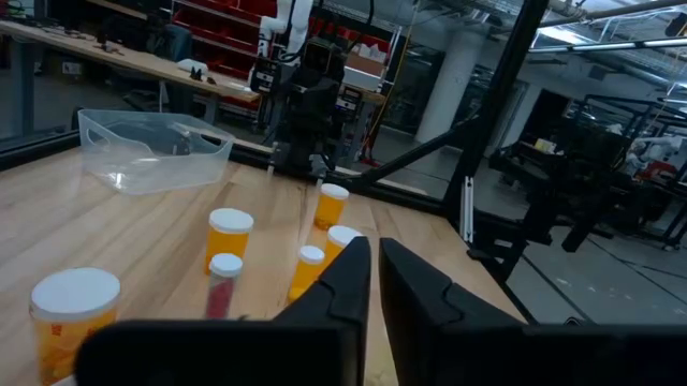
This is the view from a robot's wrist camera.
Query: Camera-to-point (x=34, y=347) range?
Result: 0.25m
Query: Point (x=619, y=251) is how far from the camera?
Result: 3.79m
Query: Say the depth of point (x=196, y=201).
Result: 0.53m
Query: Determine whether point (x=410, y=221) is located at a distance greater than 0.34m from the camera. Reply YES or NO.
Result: YES
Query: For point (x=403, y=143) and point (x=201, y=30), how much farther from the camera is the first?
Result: 1.11m
